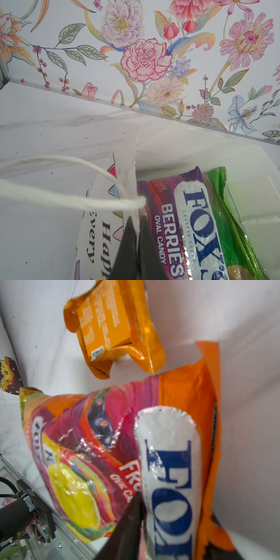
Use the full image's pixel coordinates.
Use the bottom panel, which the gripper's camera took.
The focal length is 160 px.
How far do you reckon point (12, 442) is from the small orange packet at (113, 328) (inches)? Round it.

18 inches.

When you look at this picture and think about how far things are from the camera, which would you say is nearer, point (127, 329) or point (45, 372)?

Point (127, 329).

Find the distance between the small orange packet at (113, 328) and the camera. [inches] Round it.

3 inches.

Depth estimate for point (124, 413), please. [inches] Round it.

3 inches.

Compare point (12, 442) with point (259, 366): which one is closer to the camera?

Point (259, 366).

How long would a straight line from point (124, 413) to point (279, 458) be (inches)? Round it.

3 inches.

